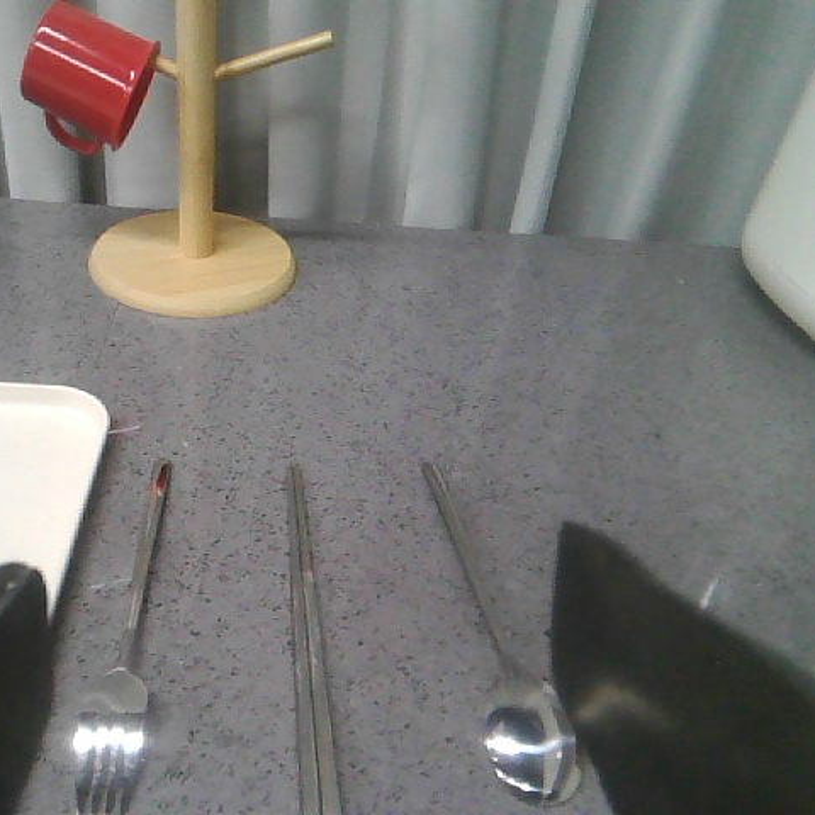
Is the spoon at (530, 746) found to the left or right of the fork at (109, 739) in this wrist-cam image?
right
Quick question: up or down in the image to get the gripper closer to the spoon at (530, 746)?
down
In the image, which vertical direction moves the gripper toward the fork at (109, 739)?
down
